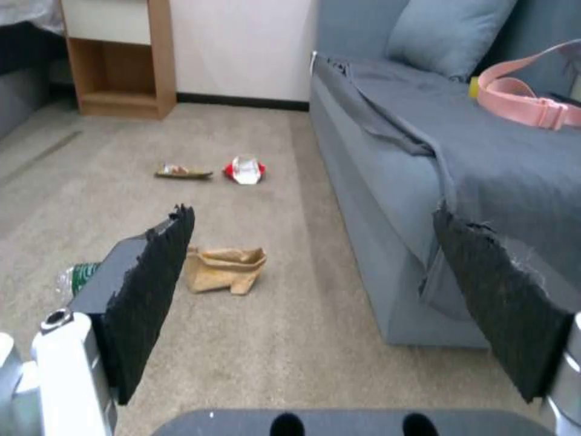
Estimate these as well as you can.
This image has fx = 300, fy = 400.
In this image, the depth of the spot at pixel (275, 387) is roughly 51.4 centimetres.
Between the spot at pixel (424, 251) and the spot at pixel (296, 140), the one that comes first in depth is the spot at pixel (424, 251).
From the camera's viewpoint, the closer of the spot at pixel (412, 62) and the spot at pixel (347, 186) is the spot at pixel (347, 186).
